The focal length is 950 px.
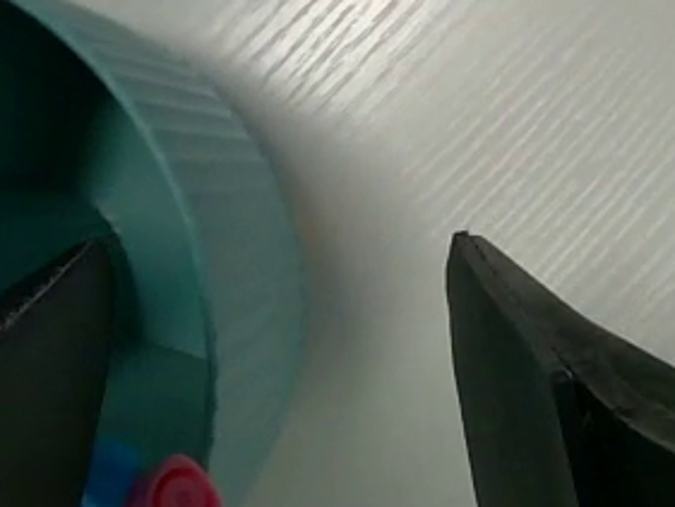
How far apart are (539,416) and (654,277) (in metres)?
0.151

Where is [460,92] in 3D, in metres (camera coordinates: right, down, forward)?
(0.031, -0.041, 0.237)

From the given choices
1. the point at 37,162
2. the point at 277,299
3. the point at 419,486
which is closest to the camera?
the point at 277,299

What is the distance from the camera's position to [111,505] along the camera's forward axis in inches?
5.52

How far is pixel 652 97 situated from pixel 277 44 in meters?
0.095

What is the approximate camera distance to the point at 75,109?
0.769 ft

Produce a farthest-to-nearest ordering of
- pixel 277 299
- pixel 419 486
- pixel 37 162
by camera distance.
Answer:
pixel 419 486 > pixel 37 162 > pixel 277 299

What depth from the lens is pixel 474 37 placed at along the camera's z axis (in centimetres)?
23.6

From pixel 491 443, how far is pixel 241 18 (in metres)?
0.157

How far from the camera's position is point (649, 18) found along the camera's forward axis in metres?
0.228

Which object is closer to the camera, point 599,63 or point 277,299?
point 277,299

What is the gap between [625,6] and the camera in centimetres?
22.9

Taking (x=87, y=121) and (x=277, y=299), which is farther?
(x=87, y=121)

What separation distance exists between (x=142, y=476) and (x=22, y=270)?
6.0 centimetres

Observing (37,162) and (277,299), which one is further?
(37,162)

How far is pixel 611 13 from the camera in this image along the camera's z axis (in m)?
0.229

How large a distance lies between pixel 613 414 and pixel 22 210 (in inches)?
6.08

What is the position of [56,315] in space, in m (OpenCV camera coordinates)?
(-0.035, 0.008, 0.120)

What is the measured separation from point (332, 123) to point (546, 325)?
14.5 centimetres

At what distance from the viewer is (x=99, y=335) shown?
0.141m

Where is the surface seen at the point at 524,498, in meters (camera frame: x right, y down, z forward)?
(0.020, 0.025, 0.103)

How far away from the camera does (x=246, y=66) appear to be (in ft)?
0.808

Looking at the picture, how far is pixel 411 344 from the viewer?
0.245 meters
